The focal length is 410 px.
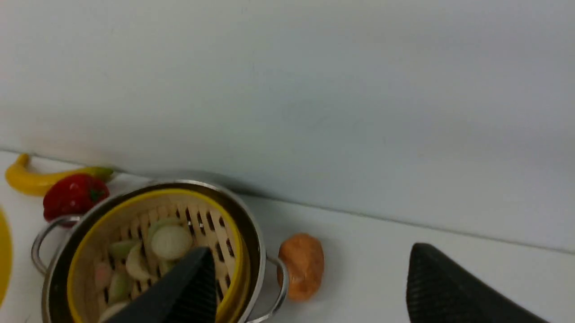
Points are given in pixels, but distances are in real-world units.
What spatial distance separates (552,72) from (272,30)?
0.232 metres

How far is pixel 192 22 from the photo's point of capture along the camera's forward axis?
1.231 ft

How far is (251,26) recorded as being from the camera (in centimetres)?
36.3

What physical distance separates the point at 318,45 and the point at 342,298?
13.23 inches

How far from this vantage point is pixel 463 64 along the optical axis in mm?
342

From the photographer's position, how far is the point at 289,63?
1.272 ft

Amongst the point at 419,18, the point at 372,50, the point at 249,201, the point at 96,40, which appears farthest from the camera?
the point at 249,201

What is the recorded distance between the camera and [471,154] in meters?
0.434

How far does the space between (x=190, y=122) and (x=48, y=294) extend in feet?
0.867

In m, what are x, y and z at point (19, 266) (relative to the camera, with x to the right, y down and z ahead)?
(-0.405, 0.143, 0.597)

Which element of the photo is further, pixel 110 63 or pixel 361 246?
pixel 361 246

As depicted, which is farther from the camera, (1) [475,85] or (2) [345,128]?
(2) [345,128]

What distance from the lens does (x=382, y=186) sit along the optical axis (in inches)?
20.93

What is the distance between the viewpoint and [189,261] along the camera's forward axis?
0.105 m

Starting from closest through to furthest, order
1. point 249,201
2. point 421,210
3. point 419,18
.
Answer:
point 419,18 → point 421,210 → point 249,201

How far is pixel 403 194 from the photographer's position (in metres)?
0.532

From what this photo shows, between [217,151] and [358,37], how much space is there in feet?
0.914

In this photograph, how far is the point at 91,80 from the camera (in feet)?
1.600

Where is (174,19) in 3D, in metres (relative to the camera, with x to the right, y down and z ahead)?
(-0.112, -0.138, 0.377)

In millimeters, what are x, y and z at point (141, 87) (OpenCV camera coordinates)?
(-179, -95, 475)

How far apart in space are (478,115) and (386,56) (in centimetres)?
10.8

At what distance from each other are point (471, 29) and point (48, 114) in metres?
0.557

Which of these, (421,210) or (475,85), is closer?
(475,85)
